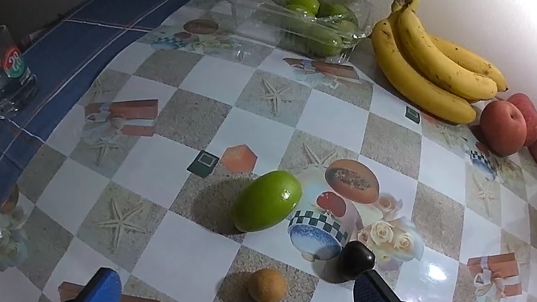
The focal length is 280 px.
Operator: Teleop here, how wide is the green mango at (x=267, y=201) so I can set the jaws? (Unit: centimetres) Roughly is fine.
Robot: 4 cm.
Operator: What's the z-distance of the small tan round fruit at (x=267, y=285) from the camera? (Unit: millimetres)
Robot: 180 mm.
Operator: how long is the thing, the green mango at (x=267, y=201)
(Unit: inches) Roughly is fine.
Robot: 2 in.
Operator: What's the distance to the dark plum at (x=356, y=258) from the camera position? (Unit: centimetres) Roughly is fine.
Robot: 19 cm.
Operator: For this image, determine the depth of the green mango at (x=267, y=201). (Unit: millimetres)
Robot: 198 mm.
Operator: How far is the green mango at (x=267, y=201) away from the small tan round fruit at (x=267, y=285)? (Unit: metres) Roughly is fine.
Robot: 0.06 m.
